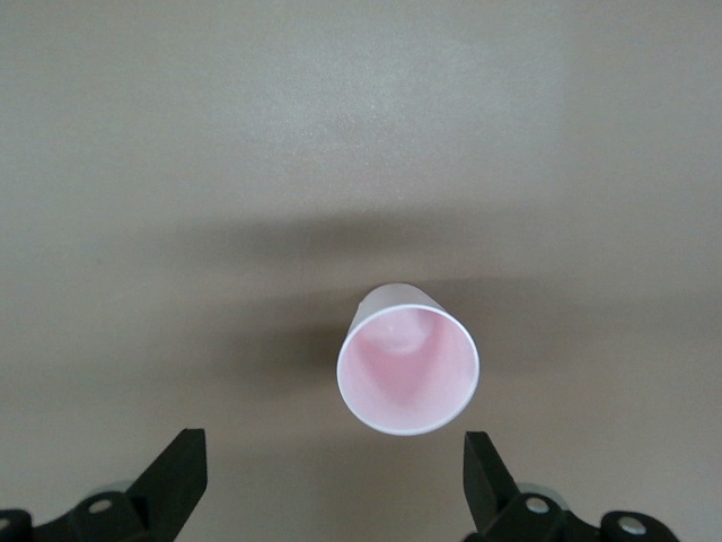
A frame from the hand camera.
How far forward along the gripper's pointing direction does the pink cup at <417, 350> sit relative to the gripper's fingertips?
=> 0.147 metres
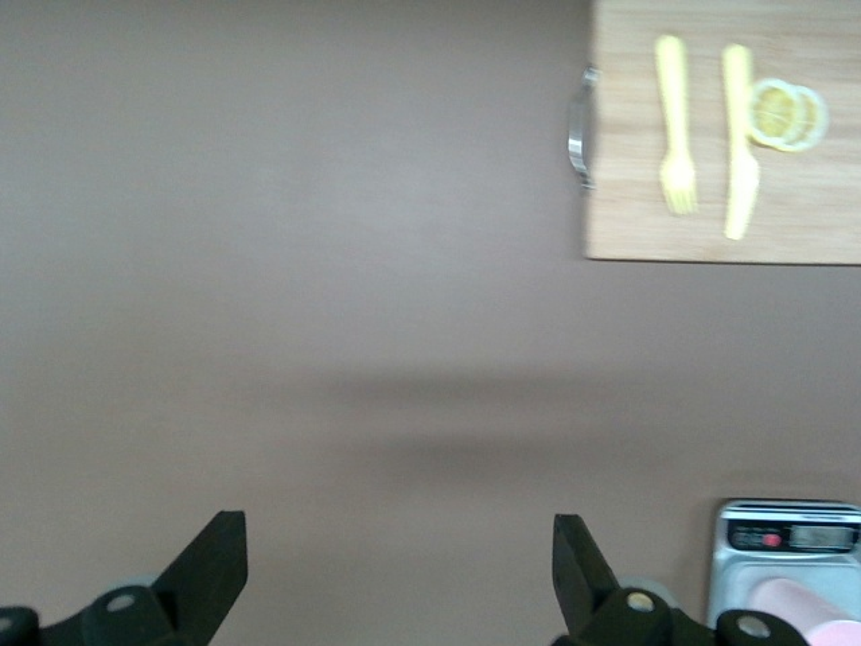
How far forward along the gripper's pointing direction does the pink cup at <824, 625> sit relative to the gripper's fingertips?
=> 0.239 metres
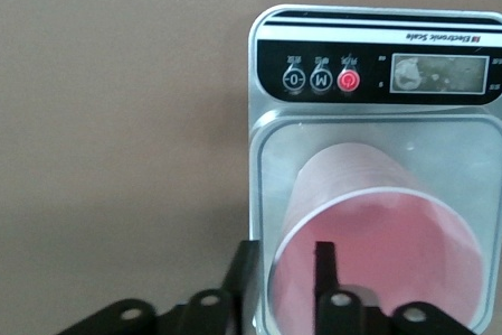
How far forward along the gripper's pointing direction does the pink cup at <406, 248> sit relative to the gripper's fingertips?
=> 0.050 metres
